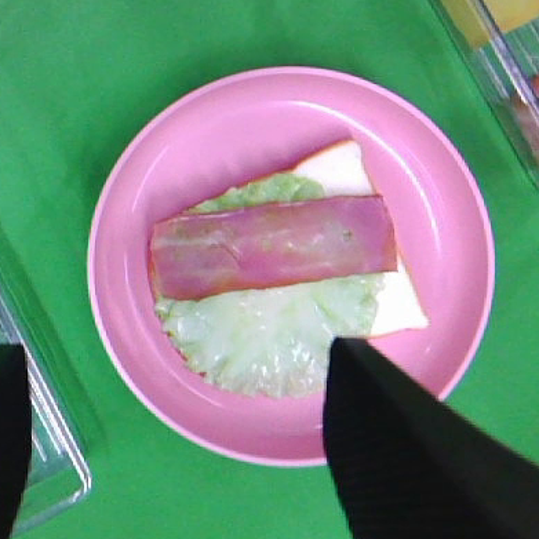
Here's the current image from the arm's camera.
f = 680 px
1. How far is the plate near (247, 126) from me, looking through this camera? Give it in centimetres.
Roughly 36.9 cm
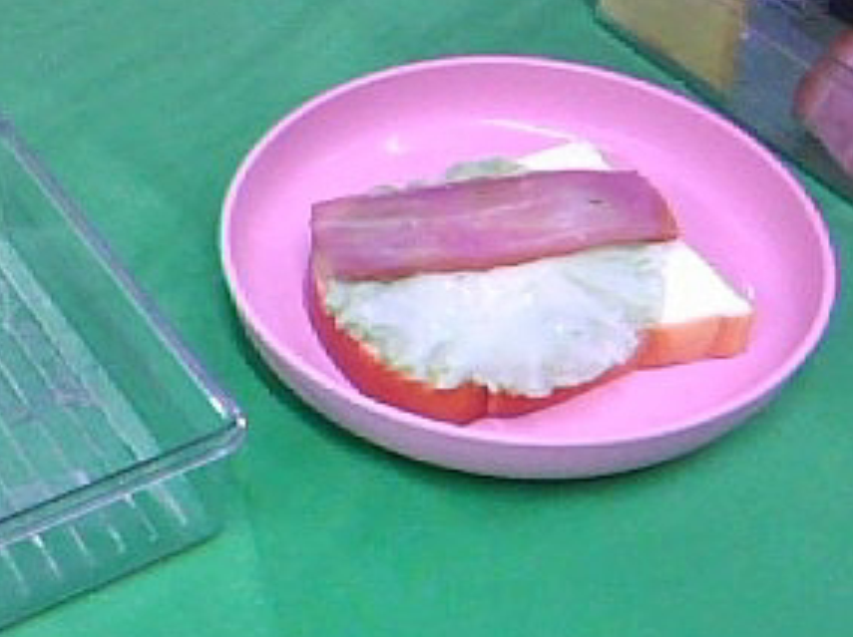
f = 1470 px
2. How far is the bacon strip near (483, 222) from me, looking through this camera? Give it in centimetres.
Roughly 51.6 cm
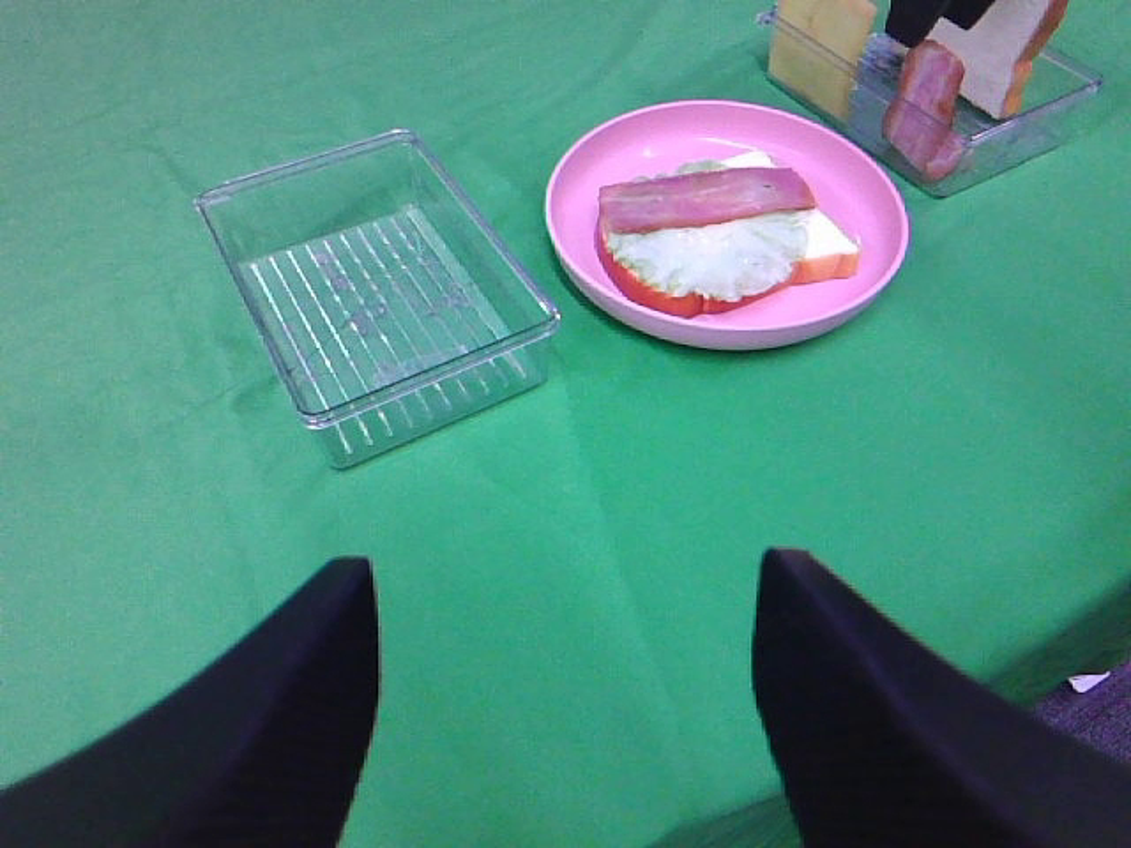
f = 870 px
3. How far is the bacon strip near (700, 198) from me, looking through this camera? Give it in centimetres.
Roughly 51.7 cm
